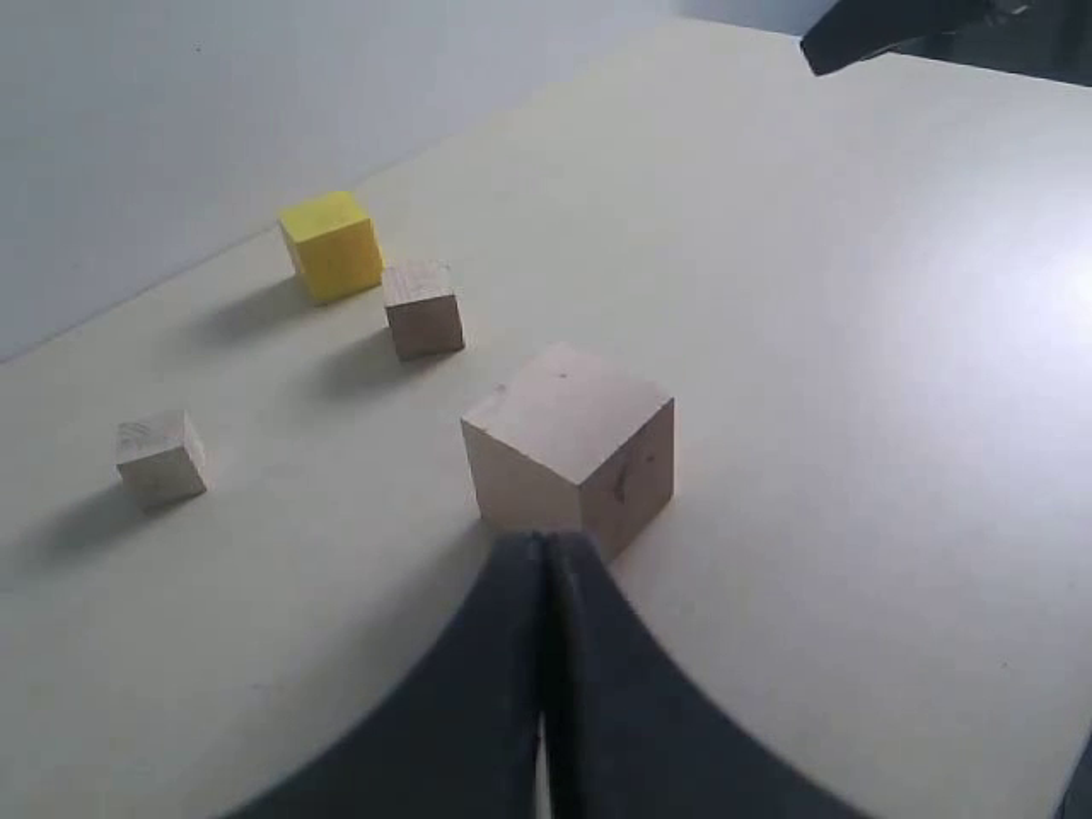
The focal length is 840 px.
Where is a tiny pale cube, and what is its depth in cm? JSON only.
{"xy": [161, 459], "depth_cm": 49.7}
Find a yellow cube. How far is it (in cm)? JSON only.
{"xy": [331, 246], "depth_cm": 64.4}
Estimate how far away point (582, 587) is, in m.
0.098
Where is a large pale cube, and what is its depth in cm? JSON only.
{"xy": [569, 447], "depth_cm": 40.9}
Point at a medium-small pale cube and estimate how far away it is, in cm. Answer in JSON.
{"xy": [424, 306], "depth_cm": 57.8}
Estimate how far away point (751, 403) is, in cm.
53.3
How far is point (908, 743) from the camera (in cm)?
36.4
